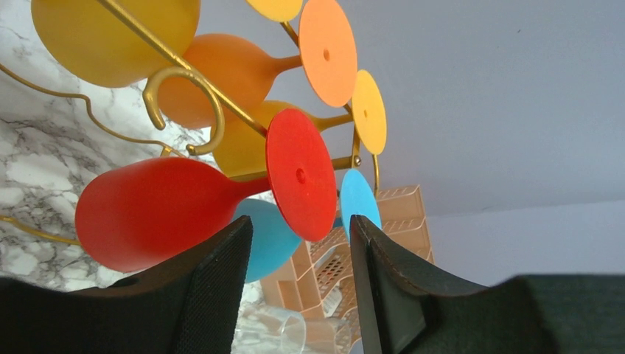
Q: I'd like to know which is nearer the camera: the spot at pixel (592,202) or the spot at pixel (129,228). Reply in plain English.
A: That's the spot at pixel (129,228).
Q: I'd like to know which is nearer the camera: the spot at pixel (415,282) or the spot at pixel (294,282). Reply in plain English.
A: That's the spot at pixel (415,282).
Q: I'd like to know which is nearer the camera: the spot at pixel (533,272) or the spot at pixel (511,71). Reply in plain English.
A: That's the spot at pixel (511,71).
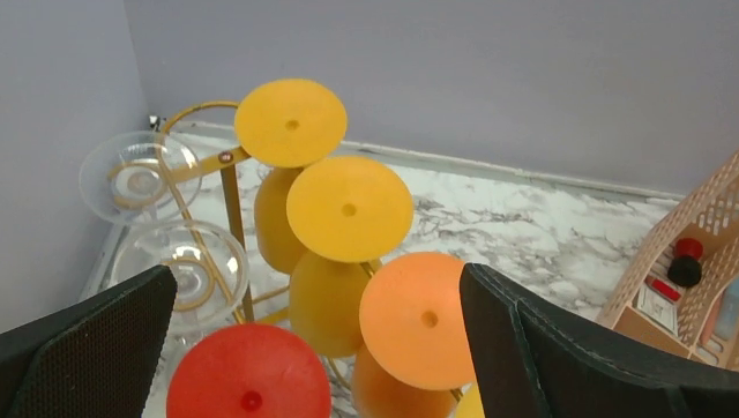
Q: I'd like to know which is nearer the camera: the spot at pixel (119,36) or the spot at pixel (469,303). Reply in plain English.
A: That's the spot at pixel (469,303).
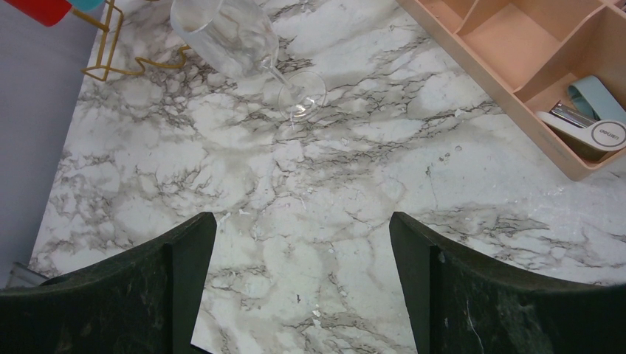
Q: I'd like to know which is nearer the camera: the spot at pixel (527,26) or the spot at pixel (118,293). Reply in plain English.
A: That's the spot at pixel (118,293).
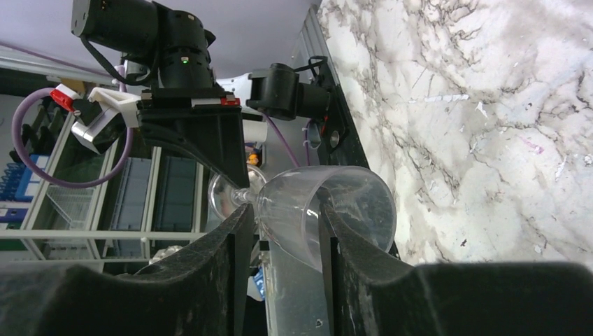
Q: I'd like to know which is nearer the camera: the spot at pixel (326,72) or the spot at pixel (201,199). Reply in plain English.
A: That's the spot at pixel (326,72).
